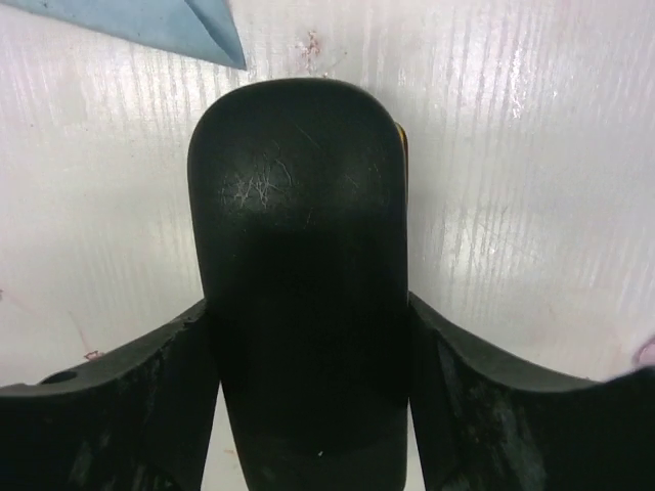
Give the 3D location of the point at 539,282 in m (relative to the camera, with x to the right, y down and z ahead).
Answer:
(0.076, 0.013, 0.146)

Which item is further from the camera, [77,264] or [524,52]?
[77,264]

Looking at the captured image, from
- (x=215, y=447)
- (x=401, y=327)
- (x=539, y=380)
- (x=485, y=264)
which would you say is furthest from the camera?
(x=215, y=447)

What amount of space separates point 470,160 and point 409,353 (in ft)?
0.218

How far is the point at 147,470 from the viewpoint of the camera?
3.18 inches

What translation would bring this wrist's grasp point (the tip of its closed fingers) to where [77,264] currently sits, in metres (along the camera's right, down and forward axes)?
(-0.093, -0.013, 0.006)

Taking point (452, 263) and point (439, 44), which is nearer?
point (439, 44)

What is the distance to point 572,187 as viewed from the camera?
0.133 m

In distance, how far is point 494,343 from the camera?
155 millimetres

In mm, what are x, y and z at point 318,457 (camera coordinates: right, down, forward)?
(-4, 64, 122)

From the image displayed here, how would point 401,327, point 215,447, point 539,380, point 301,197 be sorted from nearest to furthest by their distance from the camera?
point 539,380, point 301,197, point 401,327, point 215,447

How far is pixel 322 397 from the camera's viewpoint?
0.380ft

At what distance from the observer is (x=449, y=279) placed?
0.483 ft

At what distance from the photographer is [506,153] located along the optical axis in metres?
0.131

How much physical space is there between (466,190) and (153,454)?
11.7 cm

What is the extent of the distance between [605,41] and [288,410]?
0.145 metres

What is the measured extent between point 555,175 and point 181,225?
0.131 metres

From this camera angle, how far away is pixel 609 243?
0.456 feet

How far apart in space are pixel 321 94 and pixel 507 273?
93 millimetres

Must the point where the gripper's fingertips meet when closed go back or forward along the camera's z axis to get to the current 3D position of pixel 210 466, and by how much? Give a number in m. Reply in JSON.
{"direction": "forward", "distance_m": 0.038}

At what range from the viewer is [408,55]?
0.403ft

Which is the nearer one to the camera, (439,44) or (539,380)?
(539,380)

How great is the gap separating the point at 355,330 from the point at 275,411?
0.035 meters

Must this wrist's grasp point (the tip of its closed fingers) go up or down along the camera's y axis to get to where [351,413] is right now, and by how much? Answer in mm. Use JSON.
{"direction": "down", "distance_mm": 29}

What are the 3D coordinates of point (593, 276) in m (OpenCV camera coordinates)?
(0.095, 0.010, 0.144)

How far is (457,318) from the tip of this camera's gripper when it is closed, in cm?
5.5

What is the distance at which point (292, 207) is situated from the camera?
102 mm
